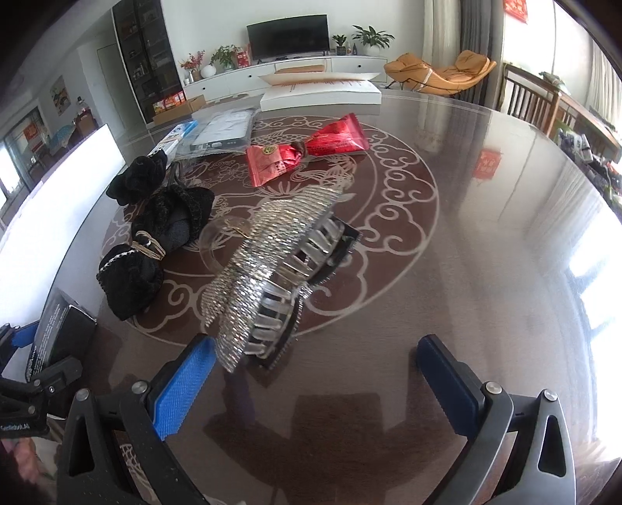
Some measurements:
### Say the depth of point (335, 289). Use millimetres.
140 millimetres

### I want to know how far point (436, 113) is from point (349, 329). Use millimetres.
403 millimetres

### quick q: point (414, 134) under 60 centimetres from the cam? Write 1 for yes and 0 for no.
1

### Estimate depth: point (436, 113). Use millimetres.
313 millimetres

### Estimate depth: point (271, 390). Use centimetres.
11.0 centimetres

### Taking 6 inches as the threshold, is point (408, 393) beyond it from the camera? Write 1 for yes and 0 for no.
0

